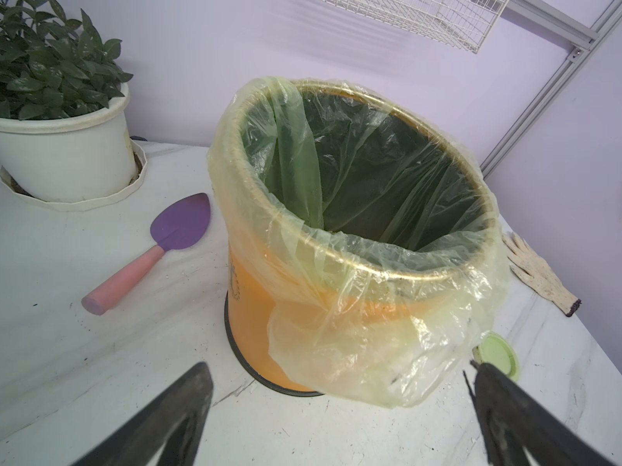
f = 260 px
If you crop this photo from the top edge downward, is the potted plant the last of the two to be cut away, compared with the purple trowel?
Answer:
No
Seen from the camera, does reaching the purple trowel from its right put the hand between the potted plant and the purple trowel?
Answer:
No
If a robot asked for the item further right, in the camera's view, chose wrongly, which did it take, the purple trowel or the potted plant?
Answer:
The potted plant
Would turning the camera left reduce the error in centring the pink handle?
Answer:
Yes
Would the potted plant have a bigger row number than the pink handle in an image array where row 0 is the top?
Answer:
No
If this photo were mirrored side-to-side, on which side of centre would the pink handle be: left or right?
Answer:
Right
